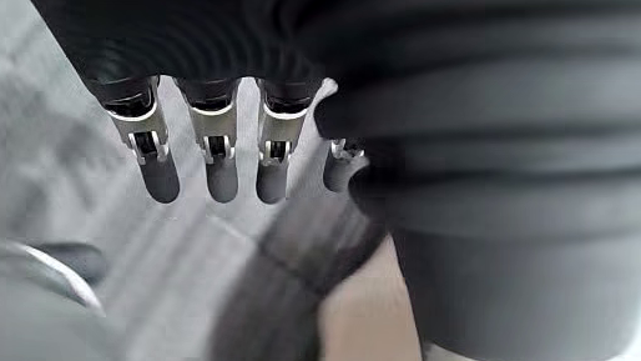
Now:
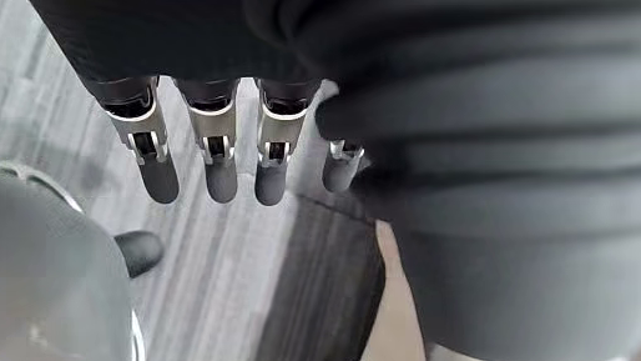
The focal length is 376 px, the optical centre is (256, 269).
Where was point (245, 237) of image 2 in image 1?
[177, 277]
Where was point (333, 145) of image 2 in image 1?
on the gripper
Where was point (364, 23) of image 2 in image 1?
on the gripper
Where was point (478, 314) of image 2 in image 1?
on the gripper
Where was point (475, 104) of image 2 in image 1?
on the gripper
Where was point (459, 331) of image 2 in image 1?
on the gripper
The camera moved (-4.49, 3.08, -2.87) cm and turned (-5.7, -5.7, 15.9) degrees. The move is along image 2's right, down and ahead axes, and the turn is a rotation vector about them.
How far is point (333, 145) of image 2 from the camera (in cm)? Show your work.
Same point in image 1: it moves with the camera, so can't triangulate
Depth ~ 14.6 cm
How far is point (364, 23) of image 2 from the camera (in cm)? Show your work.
Same point in image 1: it moves with the camera, so can't triangulate
Depth ~ 5.1 cm
